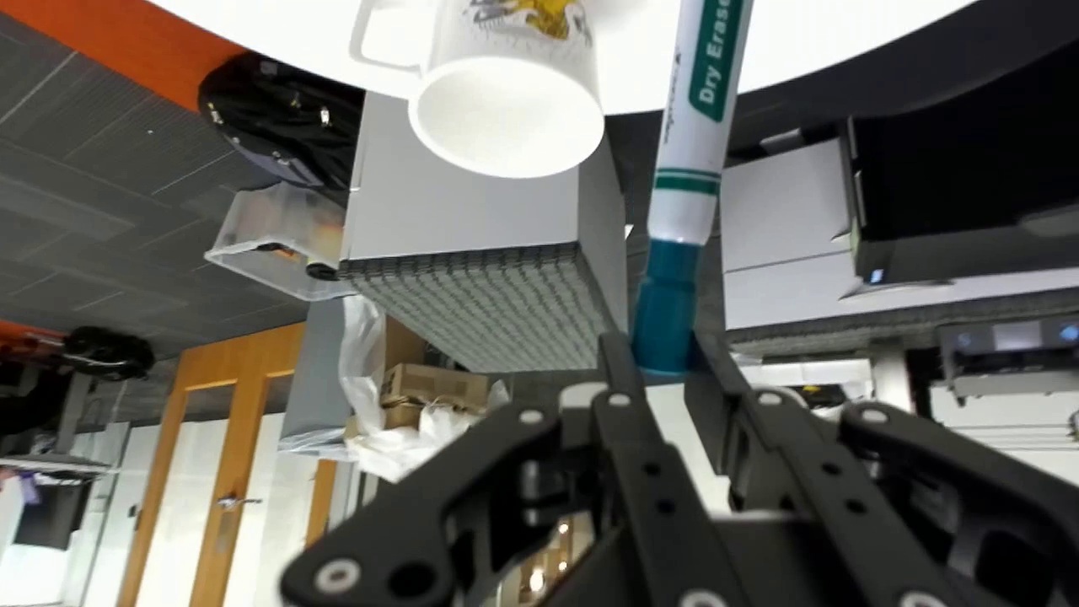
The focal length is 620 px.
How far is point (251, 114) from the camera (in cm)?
143.2
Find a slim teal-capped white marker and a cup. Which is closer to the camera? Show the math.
Slim teal-capped white marker: at (687, 233), depth ≈ 15.7 cm
Cup: at (503, 99), depth ≈ 31.8 cm
Compare the depths: 15.7 < 31.8
Closer to the camera: slim teal-capped white marker
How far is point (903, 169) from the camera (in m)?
1.064
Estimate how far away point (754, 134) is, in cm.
170.5
